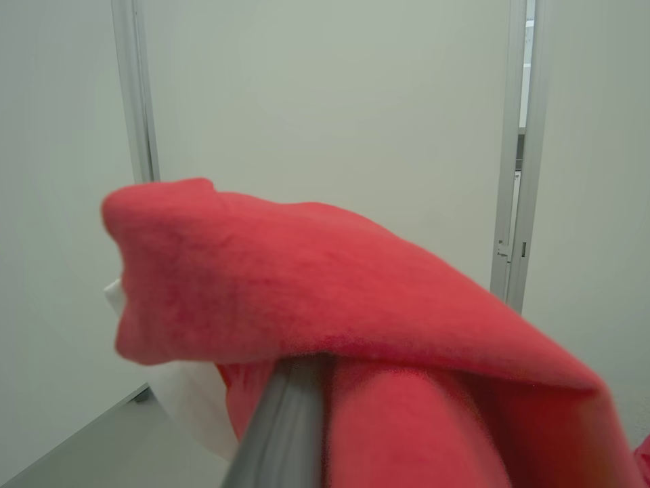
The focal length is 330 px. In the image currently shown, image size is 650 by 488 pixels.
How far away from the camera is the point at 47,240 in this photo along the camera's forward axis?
2.282ft

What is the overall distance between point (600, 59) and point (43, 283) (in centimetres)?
124.6

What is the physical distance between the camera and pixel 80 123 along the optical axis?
749 mm

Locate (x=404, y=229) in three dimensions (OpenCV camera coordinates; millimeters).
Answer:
(199, -35, 824)

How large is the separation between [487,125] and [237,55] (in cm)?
65.3

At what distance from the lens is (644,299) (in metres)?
0.691

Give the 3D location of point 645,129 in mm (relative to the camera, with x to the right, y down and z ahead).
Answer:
(652, -234, 634)

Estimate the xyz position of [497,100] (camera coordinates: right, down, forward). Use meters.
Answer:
(0.378, -0.314, 0.711)

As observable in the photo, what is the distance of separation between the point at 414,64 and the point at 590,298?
26.32 inches

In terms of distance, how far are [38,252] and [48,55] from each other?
412 mm

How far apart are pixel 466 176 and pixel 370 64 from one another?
1.143 ft

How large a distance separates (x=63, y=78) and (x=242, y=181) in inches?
17.79

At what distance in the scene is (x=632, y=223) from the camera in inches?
26.53

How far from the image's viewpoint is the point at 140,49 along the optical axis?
35.21 inches

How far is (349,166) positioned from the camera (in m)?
0.841

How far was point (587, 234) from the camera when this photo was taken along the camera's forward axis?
0.707m

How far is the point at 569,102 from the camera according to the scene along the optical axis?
670 millimetres

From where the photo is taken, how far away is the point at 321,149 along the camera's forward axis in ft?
2.798
